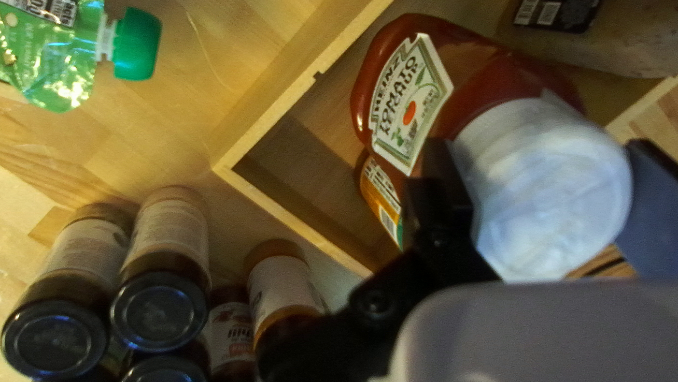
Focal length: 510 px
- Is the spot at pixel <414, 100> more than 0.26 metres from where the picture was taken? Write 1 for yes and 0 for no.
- 0
